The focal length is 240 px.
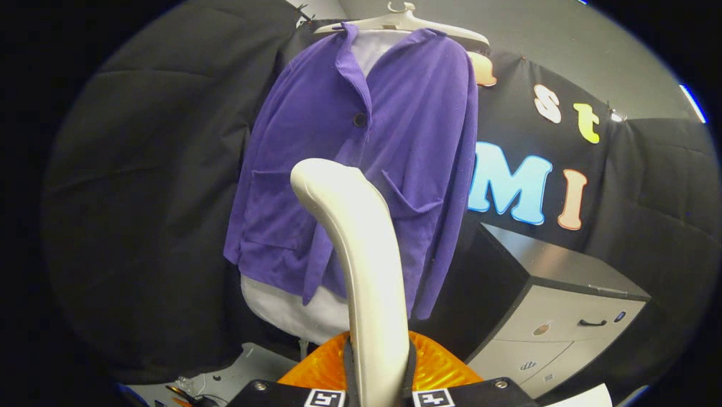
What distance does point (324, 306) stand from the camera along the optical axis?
1.176ft

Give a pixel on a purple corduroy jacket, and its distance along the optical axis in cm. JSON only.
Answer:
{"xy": [373, 170], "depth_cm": 31.8}

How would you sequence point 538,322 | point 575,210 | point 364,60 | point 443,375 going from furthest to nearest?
point 575,210 → point 364,60 → point 538,322 → point 443,375

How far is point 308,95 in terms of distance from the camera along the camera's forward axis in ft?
1.152

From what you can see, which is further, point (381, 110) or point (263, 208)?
point (263, 208)

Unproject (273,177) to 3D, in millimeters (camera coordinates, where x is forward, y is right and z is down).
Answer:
(366, -143, -52)

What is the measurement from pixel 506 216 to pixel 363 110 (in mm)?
710

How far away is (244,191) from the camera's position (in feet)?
1.329

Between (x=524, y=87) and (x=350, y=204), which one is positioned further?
(x=524, y=87)

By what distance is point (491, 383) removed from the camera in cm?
4.9

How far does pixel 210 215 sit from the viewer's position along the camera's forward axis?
28.14 inches

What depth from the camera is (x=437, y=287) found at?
332mm

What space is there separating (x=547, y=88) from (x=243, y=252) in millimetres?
1353

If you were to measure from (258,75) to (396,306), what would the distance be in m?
1.032

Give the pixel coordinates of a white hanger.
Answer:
(409, 23)

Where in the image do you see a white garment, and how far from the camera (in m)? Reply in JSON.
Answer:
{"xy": [294, 307], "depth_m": 0.377}

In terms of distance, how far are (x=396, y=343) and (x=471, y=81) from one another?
409 mm

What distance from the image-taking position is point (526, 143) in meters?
0.731

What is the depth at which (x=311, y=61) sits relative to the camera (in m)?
0.353

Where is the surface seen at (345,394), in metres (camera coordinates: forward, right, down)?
(0.055, -0.007, 0.074)
